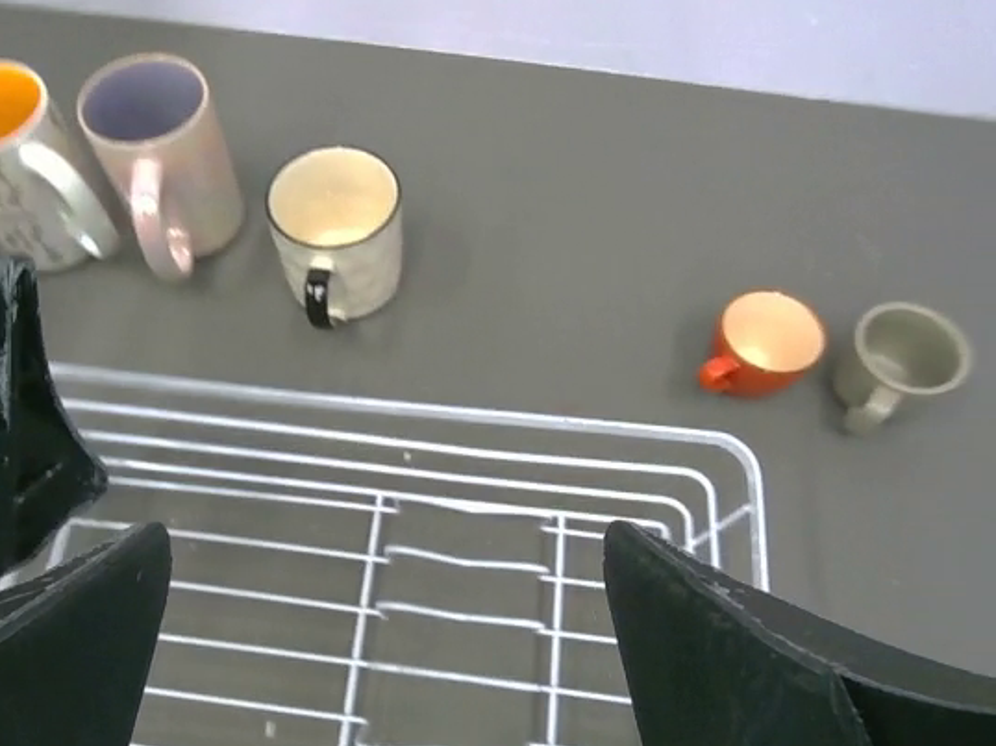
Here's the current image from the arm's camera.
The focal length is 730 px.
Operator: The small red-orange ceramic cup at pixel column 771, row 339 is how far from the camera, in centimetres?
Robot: 45.2 centimetres
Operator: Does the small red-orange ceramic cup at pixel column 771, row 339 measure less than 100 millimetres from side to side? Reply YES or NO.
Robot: YES
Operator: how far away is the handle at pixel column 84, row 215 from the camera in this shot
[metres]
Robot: 0.486 metres
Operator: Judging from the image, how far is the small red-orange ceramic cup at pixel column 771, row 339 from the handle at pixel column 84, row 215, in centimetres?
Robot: 45.6 centimetres
